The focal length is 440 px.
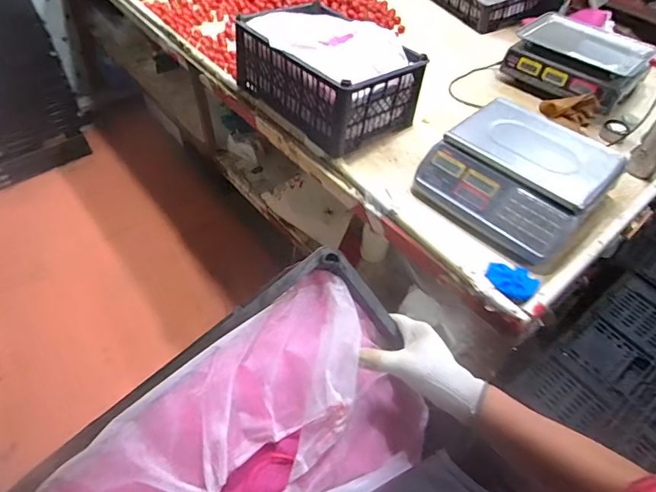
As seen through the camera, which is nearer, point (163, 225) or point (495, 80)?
point (495, 80)

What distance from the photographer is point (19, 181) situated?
212.6 centimetres

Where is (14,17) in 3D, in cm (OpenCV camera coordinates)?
(-125.5, -91.9, 170.3)

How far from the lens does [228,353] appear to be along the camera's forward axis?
1.430 ft

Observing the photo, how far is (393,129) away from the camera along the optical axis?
1150 millimetres

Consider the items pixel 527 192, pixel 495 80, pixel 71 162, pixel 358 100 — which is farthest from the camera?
pixel 71 162

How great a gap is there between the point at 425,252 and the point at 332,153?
35.0 cm

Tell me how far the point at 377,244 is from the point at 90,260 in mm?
1275

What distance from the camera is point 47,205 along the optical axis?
205.9 centimetres

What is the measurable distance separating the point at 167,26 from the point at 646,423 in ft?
5.66

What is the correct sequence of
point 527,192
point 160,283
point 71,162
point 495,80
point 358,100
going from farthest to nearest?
point 71,162, point 160,283, point 495,80, point 358,100, point 527,192

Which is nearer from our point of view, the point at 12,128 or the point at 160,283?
the point at 160,283

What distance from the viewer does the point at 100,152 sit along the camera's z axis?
7.569 ft

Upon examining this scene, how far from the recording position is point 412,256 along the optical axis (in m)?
0.93

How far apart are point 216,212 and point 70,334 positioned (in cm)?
76.5

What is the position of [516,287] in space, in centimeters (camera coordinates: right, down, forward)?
(34.3, 7.5, 80.5)

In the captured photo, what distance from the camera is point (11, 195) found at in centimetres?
209.6

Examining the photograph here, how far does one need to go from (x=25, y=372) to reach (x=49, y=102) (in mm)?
1202

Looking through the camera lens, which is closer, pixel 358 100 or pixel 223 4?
pixel 358 100

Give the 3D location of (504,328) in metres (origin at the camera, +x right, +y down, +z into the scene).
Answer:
(0.318, 0.148, 0.802)

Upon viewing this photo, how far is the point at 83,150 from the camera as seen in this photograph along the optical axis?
7.238ft

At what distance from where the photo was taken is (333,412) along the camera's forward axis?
1.528 ft

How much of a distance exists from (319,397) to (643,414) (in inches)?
34.75
